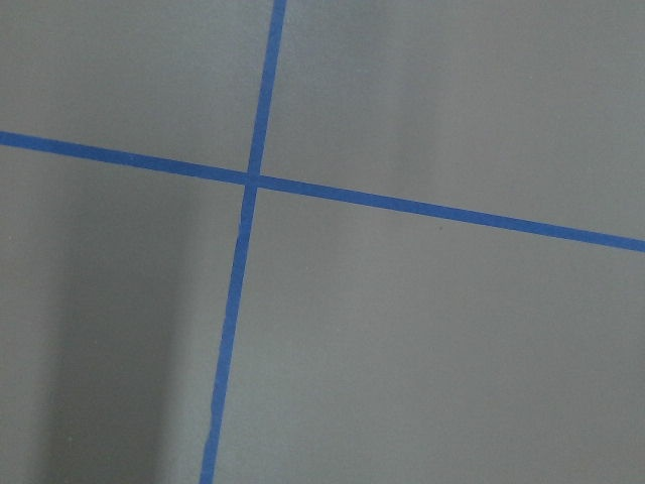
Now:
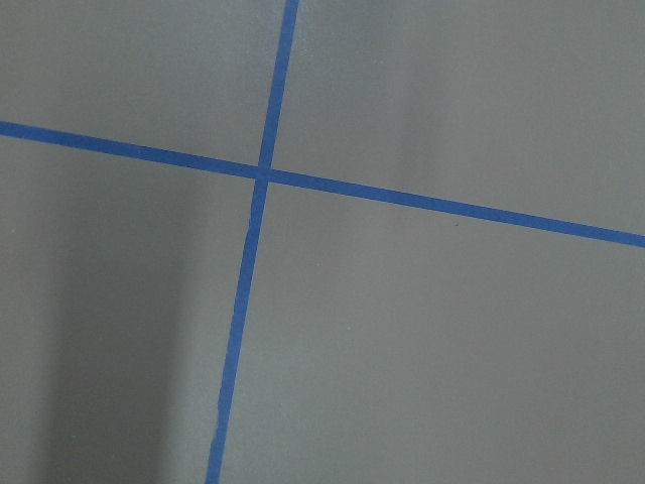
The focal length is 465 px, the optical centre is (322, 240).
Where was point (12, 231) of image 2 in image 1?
[9, 238]
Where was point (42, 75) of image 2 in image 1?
[38, 87]
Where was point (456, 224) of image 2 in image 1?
[442, 226]
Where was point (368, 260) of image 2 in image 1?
[356, 262]
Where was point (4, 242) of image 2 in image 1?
[1, 249]
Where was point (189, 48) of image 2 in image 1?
[180, 60]
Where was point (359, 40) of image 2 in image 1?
[344, 50]
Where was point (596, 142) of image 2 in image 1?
[578, 145]
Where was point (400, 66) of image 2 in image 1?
[385, 73]
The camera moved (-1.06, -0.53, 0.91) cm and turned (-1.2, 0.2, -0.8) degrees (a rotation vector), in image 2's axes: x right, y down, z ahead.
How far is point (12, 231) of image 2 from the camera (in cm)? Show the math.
Match in image 1: (9, 238)
Lens distortion: small
Corrected for the turn = (9, 238) rotated by (1.2, -0.2, 0.8) degrees = (7, 224)
Parallax in y = 224 - 231 = -7 px, too small to triangulate
Depth by eye: about 33.9 cm
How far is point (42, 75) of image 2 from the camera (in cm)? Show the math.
Match in image 1: (38, 87)
Lens distortion: small
Corrected for the turn = (38, 87) rotated by (1.2, -0.2, 0.8) degrees = (36, 72)
Parallax in x = 36 - 42 = -6 px, too small to triangulate
Depth by eye: about 34.1 cm
